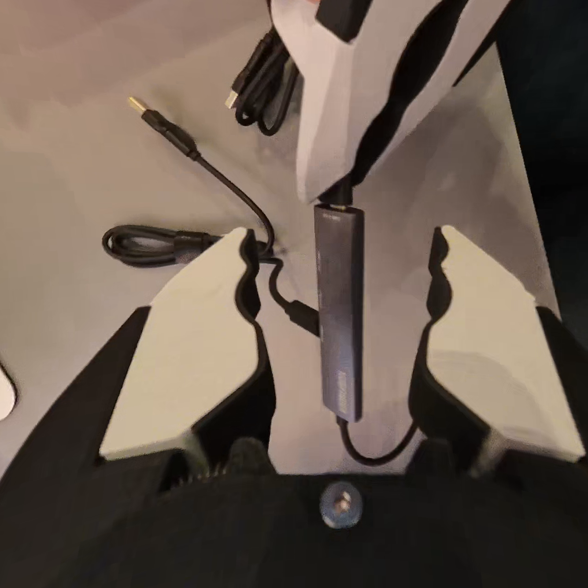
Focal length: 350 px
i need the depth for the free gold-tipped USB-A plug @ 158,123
239 mm
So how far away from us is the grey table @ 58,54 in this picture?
245 mm
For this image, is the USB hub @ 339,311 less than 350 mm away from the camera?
Yes
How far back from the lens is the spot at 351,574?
46 mm
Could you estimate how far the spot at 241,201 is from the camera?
269 mm
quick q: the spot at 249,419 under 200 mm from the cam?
Yes
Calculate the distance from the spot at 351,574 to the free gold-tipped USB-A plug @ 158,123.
261 mm
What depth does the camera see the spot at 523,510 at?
48 mm
